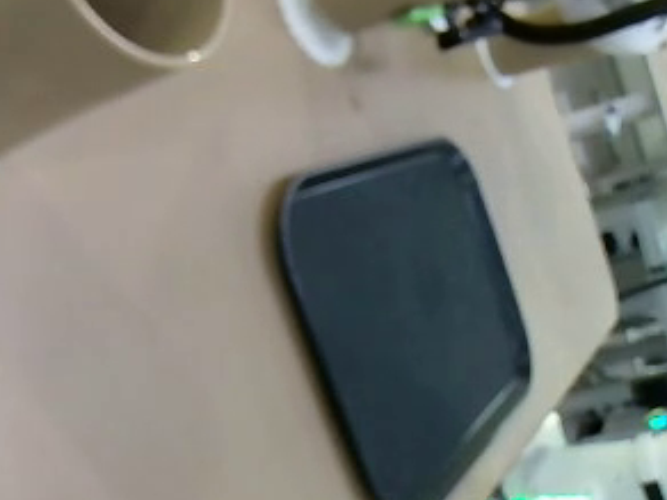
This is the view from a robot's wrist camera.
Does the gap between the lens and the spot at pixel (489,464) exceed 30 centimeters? Yes.
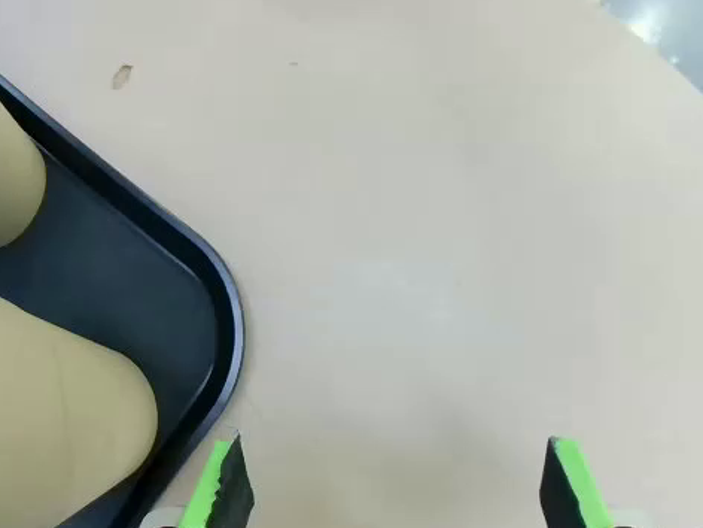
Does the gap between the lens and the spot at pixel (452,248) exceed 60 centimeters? No.
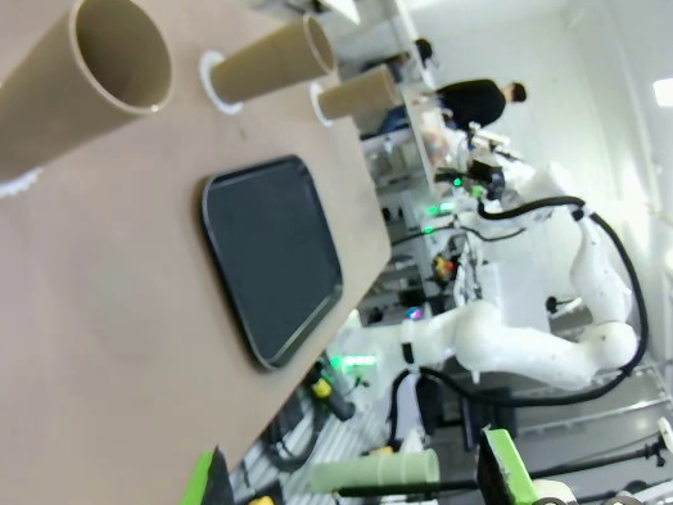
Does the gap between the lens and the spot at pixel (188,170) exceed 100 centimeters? No.
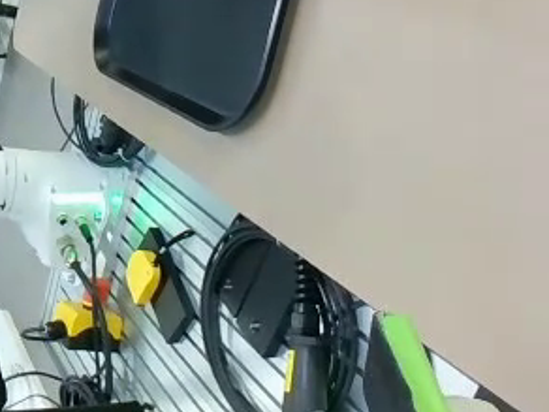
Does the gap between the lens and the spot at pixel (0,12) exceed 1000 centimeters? No.
